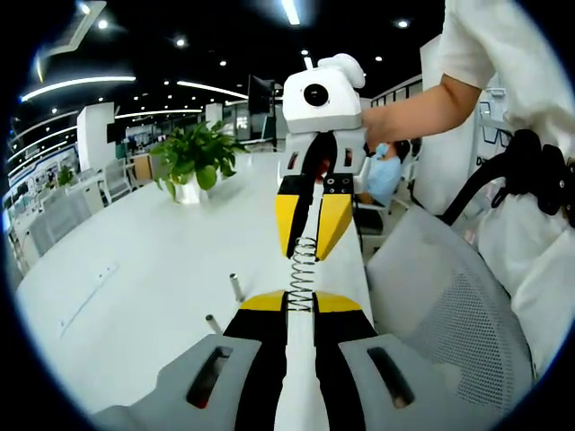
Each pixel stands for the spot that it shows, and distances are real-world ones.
Measured point to point, the spot at <301, 336> and the spot at <444, 292> are 211 millimeters apart.
Looking through the camera, the spot at <223, 89> is about 4670 millimeters away.
The depth at the spot at <301, 336> is 230 millimeters.
Measured from the camera, the spot at <444, 292> is 183 millimeters away.
The spot at <392, 300> lies at roughly 263 millimeters from the camera.
